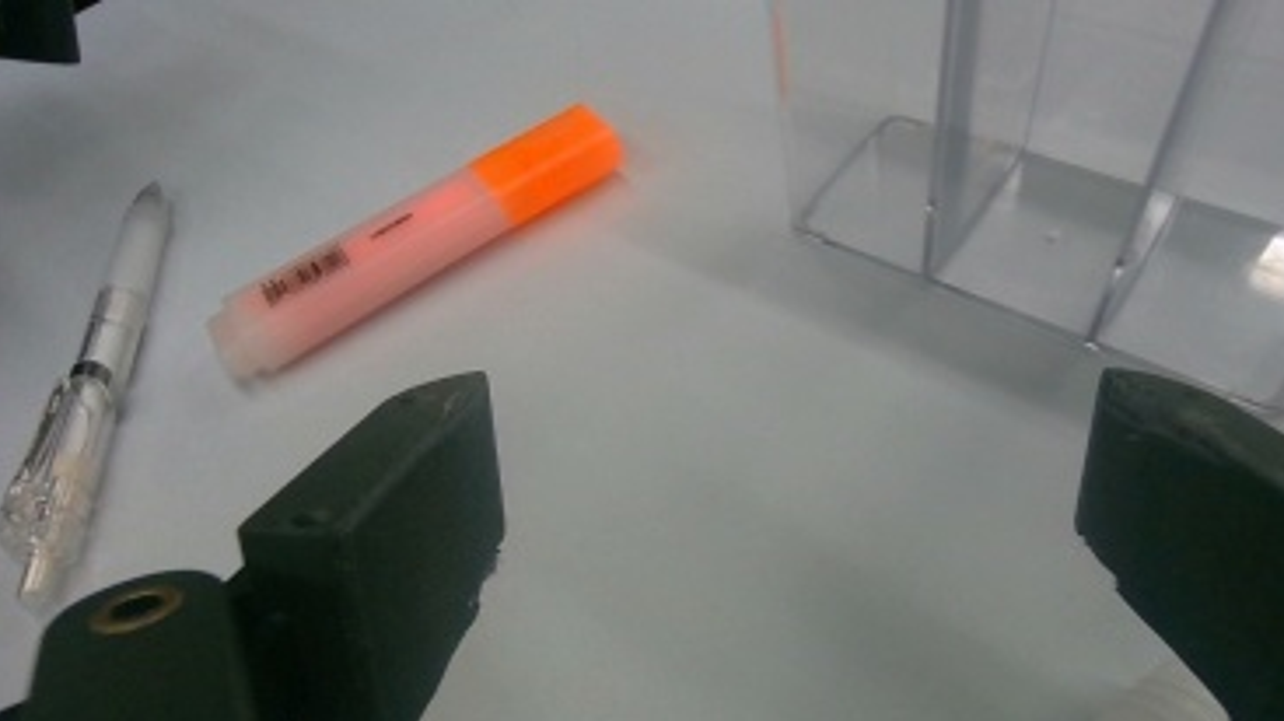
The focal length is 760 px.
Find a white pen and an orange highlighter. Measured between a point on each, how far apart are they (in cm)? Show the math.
White pen: at (54, 481), depth ≈ 17.8 cm
Orange highlighter: at (281, 316), depth ≈ 19.5 cm
Gap in the image plane ≈ 6.0 cm
Depth gap = 19.5 − 17.8 = 1.7 cm
Distance = √(gap in the image plane² + depth gap²) = √(6.0² + 1.7²) = 6.2 cm
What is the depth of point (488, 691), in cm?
14.6
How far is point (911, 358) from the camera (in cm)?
17.9
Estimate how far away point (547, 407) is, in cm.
18.4
